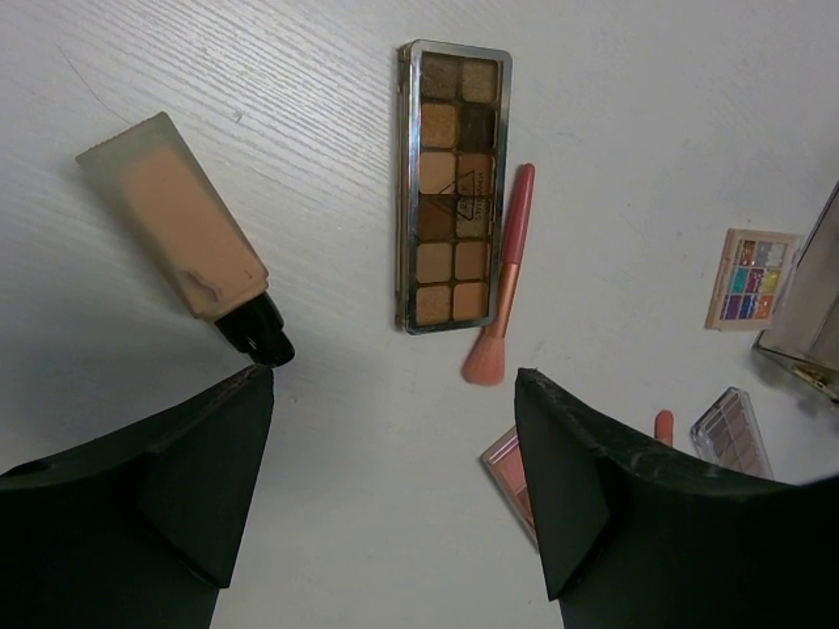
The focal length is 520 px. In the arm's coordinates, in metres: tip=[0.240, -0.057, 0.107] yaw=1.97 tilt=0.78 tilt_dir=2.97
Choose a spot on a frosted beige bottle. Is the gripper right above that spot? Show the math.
Frosted beige bottle: at (147, 173)
Going straight down, the gripper lands at: (300, 310)
Gap right in the image ≈ -0.056 m
Gap up in the image ≈ 0.058 m
Image right, in the arm's axes = (cos(yaw), sin(yaw)) = (cos(1.97), sin(1.97)) = (-0.389, 0.921)
Image up, in the arm's axes = (-sin(yaw), cos(yaw)) = (-0.921, -0.389)
Move = gap right · image right + gap up · image up = -0.056 · (-0.389, 0.921) + 0.058 · (-0.921, -0.389) = (-0.032, -0.074) m
New position = tip + move = (0.240, -0.057) + (-0.032, -0.074) = (0.208, -0.131) m
Length of the move = √((-0.032)² + (-0.074)²) = 0.081 m
Lined up (within 0.02 m)? 0.081 ≥ 0.02, so no
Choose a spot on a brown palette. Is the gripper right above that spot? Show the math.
Brown palette: at (455, 95)
Going straight down, the gripper lands at: (300, 310)
Gap right in the image ≈ 0.073 m
Gap up in the image ≈ 0.094 m
Image right, in the arm's axes = (cos(yaw), sin(yaw)) = (cos(1.97), sin(1.97)) = (-0.389, 0.921)
Image up, in the arm's axes = (-sin(yaw), cos(yaw)) = (-0.921, -0.389)
Move = gap right · image right + gap up · image up = 0.073 · (-0.389, 0.921) + 0.094 · (-0.921, -0.389) = (-0.115, 0.031) m
New position = tip + move = (0.240, -0.057) + (-0.115, 0.031) = (0.125, -0.026) m
Length of the move = √((-0.115)² + 0.031²) = 0.119 m
Lined up (within 0.02 m)? 0.119 ≥ 0.02, so no
